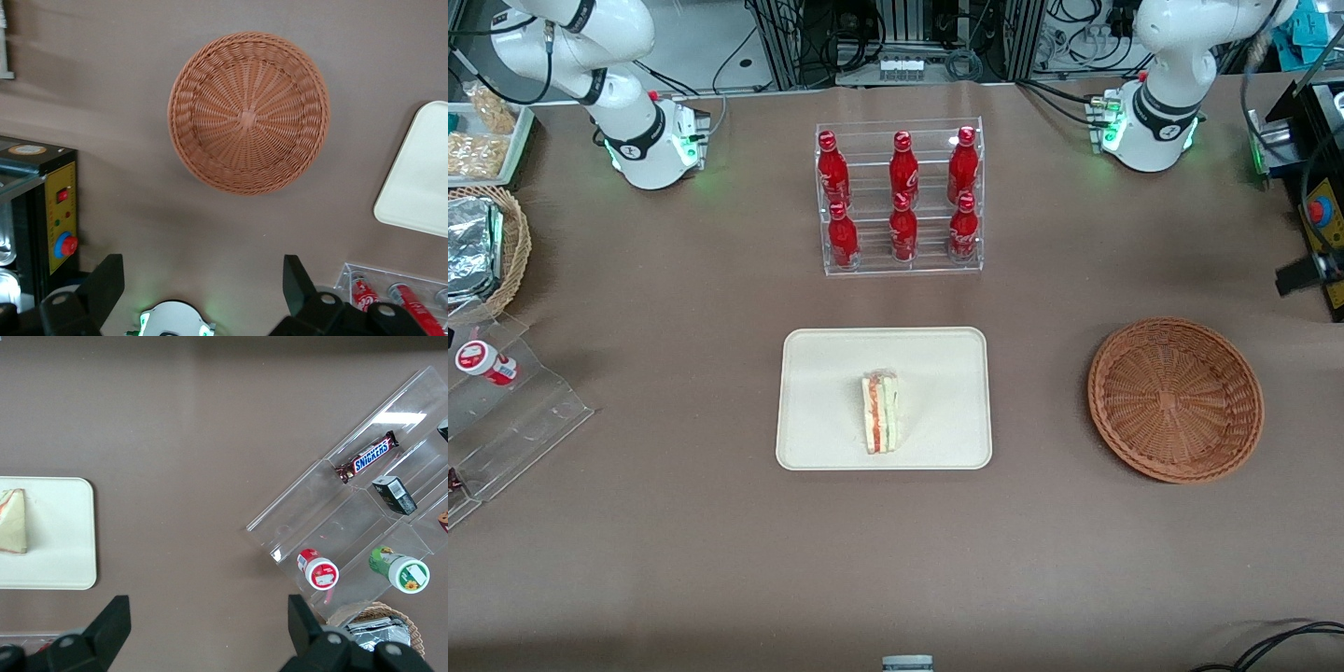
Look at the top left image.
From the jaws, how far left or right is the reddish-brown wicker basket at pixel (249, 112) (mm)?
right 59 millimetres
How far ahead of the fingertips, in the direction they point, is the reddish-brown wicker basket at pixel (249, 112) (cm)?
39.2 centimetres
